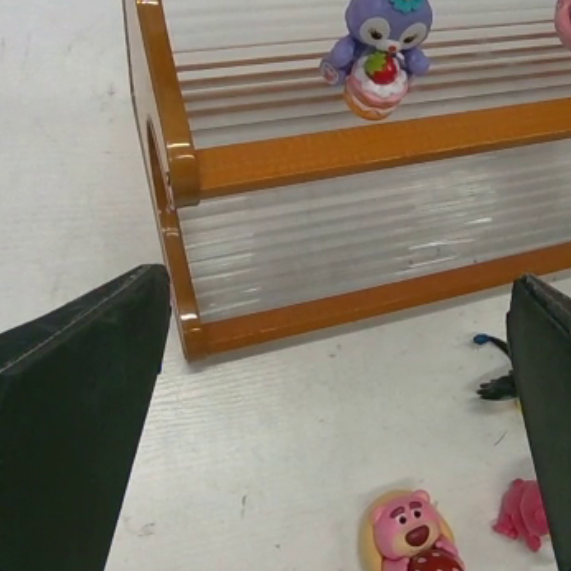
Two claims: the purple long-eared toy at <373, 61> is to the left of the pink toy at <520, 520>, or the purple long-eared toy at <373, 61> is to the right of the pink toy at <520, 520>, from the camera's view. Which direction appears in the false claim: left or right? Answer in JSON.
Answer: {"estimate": "right"}
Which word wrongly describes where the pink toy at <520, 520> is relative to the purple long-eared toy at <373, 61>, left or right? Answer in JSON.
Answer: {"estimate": "left"}
